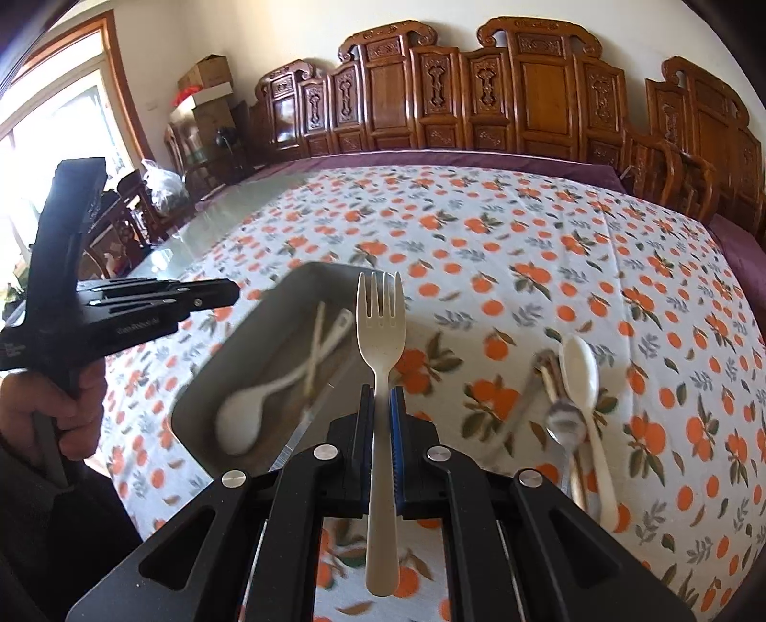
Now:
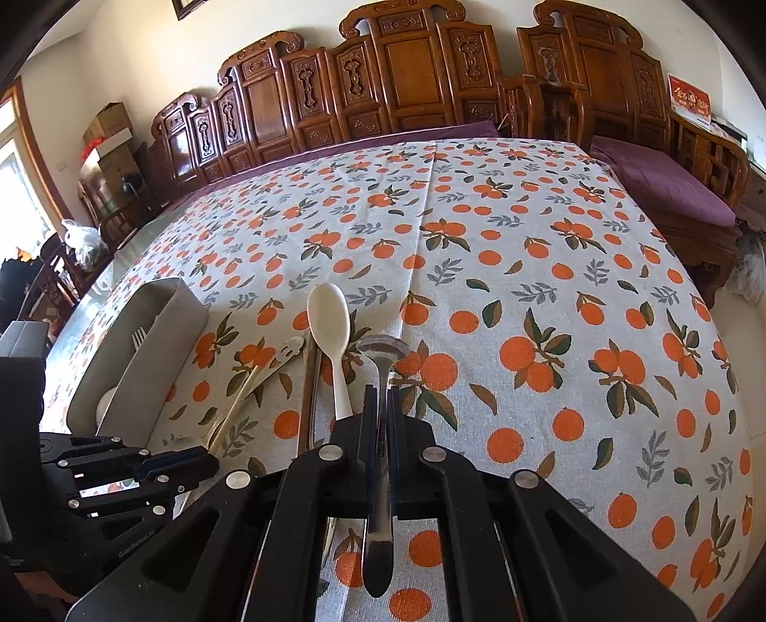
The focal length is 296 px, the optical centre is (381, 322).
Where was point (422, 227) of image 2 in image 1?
[623, 292]
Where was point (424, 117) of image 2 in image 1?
[550, 145]
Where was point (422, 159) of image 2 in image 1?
[591, 206]
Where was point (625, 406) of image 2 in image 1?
[735, 477]
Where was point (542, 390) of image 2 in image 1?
[704, 459]
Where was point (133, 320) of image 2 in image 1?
[284, 302]
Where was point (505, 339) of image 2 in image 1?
[690, 417]
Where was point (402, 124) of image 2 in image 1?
[527, 147]
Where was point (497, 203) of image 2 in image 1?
[668, 283]
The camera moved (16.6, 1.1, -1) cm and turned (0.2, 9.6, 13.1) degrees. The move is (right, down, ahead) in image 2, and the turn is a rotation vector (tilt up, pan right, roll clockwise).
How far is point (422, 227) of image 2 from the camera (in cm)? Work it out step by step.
Match in image 1: (623, 292)
Lens distortion: too large to triangulate
Depth ≈ 29.5 cm
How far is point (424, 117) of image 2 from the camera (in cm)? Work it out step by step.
Match in image 1: (550, 145)
Lens distortion: too large to triangulate
Depth ≈ 95.7 cm
